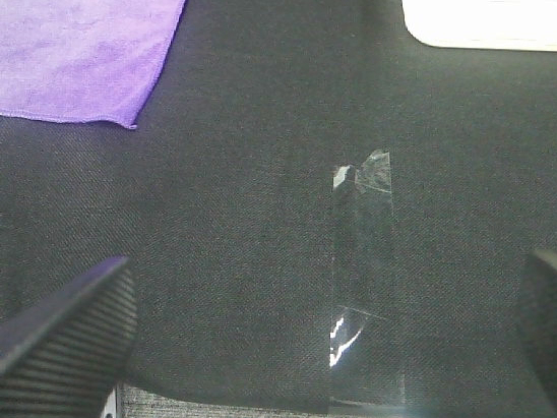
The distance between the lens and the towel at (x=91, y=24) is 18.3 inches.
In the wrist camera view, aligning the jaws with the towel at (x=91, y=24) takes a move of 8.0 inches left and 0.8 inches up.
